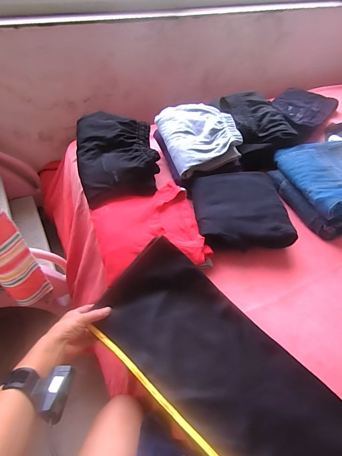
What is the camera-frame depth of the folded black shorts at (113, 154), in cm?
72.6
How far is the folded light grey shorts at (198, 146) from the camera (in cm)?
77.5
